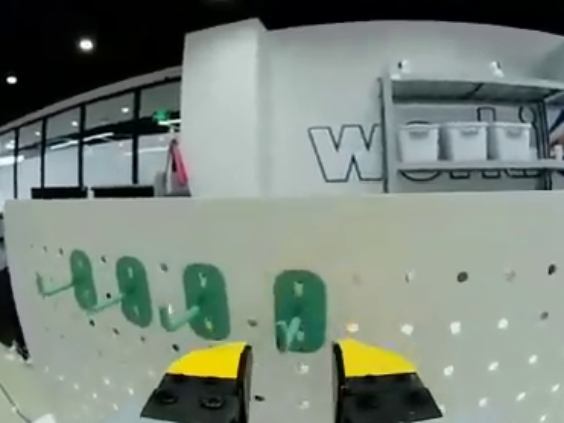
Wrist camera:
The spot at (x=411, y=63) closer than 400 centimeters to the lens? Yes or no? Yes
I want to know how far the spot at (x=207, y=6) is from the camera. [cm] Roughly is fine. 261 centimeters.
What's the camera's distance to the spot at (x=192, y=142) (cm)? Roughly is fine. The camera is 255 centimeters from the spot at (x=192, y=142).
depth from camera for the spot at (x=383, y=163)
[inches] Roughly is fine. 97 inches.
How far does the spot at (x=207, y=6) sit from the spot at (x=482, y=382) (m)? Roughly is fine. Close to 3.35 meters.
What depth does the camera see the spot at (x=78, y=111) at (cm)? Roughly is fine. Roughly 377 centimeters from the viewpoint.
